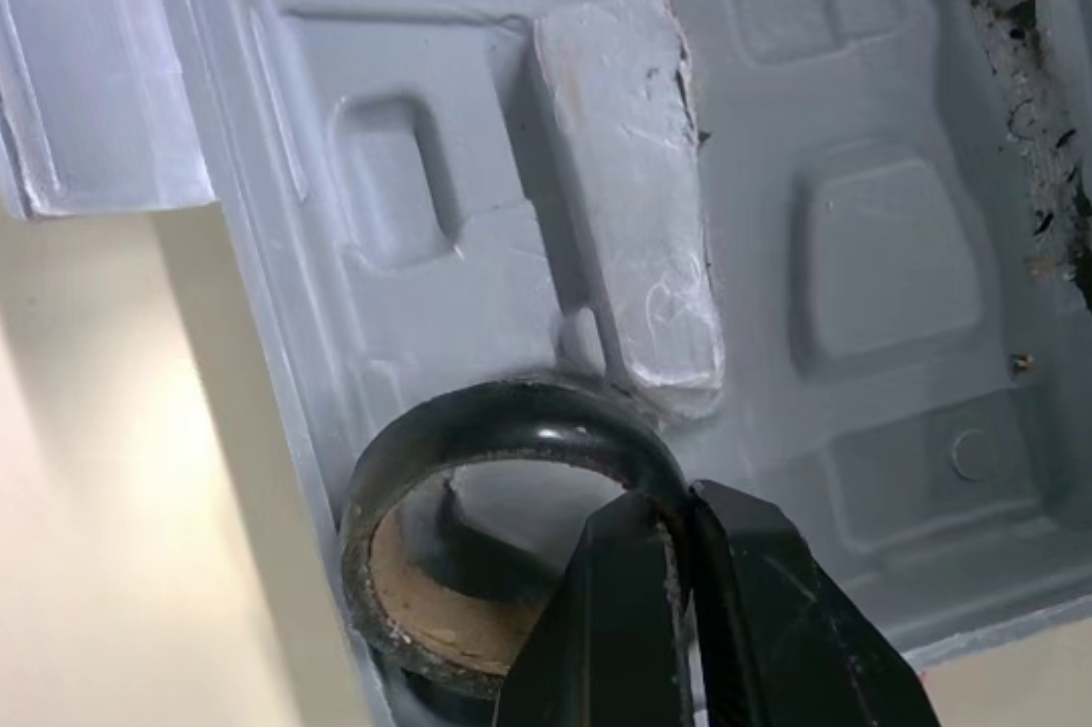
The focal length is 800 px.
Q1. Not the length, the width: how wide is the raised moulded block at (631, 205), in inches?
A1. 0.6 inches

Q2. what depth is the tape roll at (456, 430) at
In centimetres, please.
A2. 8.2 centimetres

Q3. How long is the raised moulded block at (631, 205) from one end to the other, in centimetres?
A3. 5.8 centimetres

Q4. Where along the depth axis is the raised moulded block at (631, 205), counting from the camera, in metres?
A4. 0.108 metres

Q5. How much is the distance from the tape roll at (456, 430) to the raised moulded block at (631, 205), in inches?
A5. 1.7 inches

